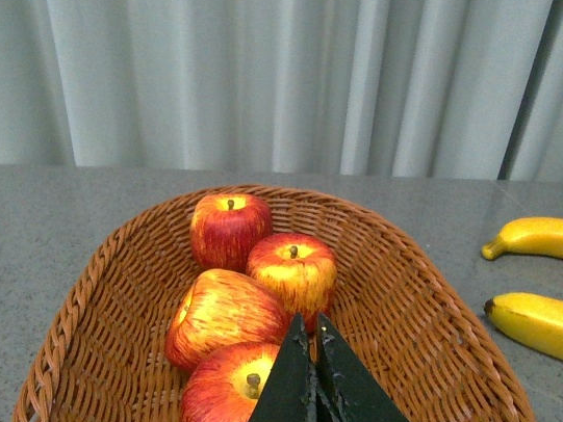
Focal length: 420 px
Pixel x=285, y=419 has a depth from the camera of 0.064 m.
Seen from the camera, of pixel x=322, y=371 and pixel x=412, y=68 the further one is pixel x=412, y=68.
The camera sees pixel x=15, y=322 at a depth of 0.315 m.
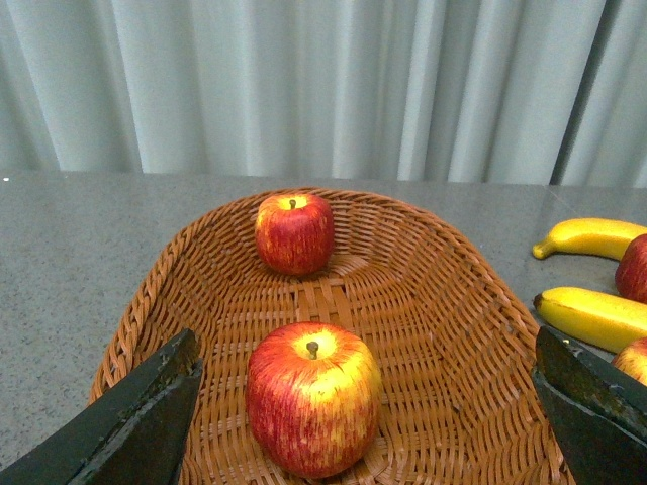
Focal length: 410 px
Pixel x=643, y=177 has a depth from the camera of 0.647 m.
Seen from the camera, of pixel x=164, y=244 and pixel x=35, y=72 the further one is pixel x=35, y=72.
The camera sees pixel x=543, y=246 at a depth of 0.436 m.
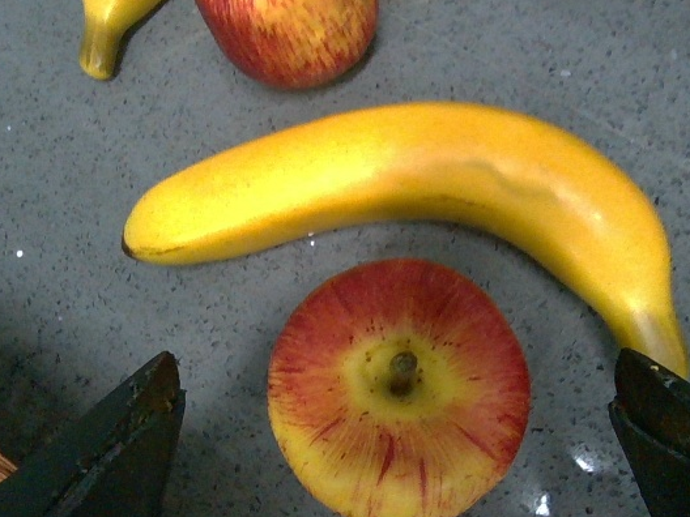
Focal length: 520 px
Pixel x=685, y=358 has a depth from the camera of 0.150 m.
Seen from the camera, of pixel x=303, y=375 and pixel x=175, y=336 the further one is pixel x=175, y=336.
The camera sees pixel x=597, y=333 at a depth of 0.172 m.
